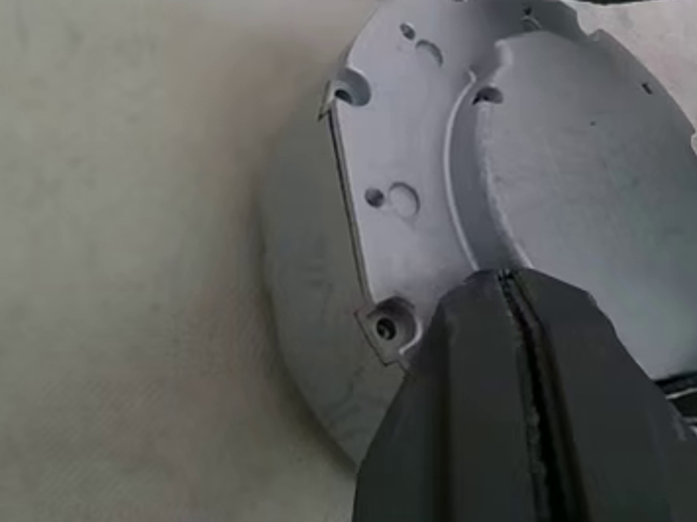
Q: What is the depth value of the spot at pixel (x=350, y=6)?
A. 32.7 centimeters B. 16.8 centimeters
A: B. 16.8 centimeters
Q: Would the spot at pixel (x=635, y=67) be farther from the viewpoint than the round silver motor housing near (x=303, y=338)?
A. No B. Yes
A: B. Yes
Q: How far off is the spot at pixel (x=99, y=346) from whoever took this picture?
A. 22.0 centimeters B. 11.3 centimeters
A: B. 11.3 centimeters
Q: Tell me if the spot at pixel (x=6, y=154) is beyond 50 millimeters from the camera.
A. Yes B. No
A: A. Yes
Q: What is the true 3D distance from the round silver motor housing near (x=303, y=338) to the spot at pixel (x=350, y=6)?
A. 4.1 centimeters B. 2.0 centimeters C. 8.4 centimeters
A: C. 8.4 centimeters
